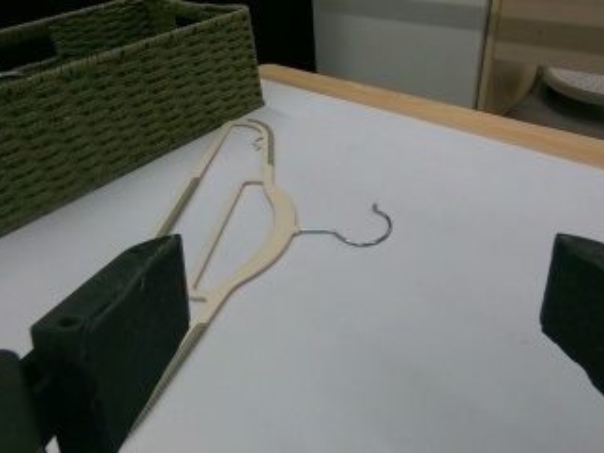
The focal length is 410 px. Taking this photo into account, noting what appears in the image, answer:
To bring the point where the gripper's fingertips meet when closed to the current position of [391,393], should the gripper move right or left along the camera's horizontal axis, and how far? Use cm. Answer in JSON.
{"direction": "right", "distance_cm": 3.5}

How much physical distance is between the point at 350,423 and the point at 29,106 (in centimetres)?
37.4

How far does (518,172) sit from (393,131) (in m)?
0.146

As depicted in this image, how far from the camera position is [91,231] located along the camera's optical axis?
388 millimetres

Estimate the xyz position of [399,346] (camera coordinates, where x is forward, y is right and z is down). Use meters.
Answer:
(0.253, 0.061, 0.075)

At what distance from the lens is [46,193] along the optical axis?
40.9 cm

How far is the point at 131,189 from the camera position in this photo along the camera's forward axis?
0.435 meters

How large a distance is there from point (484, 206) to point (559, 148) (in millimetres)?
164

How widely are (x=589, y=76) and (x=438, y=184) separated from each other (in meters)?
1.730

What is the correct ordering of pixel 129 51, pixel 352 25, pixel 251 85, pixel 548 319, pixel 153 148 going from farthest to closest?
pixel 352 25, pixel 251 85, pixel 153 148, pixel 129 51, pixel 548 319

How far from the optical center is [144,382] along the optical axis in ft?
0.253

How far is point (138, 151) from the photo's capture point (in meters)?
0.459

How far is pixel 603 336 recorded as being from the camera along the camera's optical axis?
75 mm

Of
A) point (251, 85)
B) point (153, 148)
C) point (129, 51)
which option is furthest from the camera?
point (251, 85)

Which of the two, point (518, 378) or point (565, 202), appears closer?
point (518, 378)

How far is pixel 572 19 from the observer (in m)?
1.159

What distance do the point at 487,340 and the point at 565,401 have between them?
50mm

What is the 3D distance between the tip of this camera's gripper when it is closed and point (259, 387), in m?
0.165

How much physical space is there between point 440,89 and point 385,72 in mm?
235

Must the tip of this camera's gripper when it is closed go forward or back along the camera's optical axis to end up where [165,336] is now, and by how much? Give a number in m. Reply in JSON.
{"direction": "back", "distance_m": 0.026}

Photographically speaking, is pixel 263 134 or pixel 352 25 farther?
pixel 352 25

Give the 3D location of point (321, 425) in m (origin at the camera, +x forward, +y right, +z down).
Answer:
(0.222, 0.011, 0.108)

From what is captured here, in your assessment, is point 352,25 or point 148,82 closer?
point 148,82

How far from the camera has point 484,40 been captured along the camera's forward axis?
1337mm

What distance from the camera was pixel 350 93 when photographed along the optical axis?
595mm

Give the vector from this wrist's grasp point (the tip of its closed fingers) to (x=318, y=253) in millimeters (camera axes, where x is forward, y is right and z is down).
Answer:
(214, -3, 15)

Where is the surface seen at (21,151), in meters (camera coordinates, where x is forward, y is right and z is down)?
(0.383, -0.252, -0.067)
